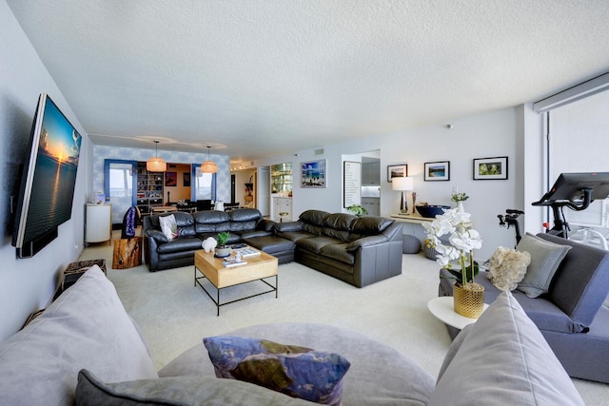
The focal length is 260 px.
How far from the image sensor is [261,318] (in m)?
2.51

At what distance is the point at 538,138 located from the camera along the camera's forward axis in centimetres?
371

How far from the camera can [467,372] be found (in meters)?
0.61

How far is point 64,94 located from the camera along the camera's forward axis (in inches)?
129

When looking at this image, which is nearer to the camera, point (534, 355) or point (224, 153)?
point (534, 355)

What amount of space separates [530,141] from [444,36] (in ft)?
8.96

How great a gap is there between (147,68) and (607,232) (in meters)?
6.22

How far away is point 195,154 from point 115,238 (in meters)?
3.43

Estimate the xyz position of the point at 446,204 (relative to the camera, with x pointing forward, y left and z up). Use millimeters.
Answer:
(4699, -2614, -35)

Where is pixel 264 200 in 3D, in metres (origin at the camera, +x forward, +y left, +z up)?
(10.52, 1.66, 0.12)

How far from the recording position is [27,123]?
1907 millimetres

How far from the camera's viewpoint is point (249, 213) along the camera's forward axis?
5.40m

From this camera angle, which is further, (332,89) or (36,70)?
(332,89)

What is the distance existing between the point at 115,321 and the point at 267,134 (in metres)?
5.15

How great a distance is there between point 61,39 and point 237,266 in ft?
8.16

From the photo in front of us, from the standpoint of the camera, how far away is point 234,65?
254 cm

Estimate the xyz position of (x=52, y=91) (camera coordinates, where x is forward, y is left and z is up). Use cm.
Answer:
(281, 276, 122)

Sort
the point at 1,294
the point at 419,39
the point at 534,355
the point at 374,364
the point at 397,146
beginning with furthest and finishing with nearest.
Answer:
the point at 397,146, the point at 419,39, the point at 1,294, the point at 374,364, the point at 534,355

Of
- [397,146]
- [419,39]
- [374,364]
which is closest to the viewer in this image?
[374,364]

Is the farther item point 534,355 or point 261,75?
point 261,75

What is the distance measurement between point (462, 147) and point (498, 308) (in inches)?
171

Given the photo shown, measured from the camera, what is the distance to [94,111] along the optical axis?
405 centimetres

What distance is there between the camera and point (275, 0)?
5.51 feet
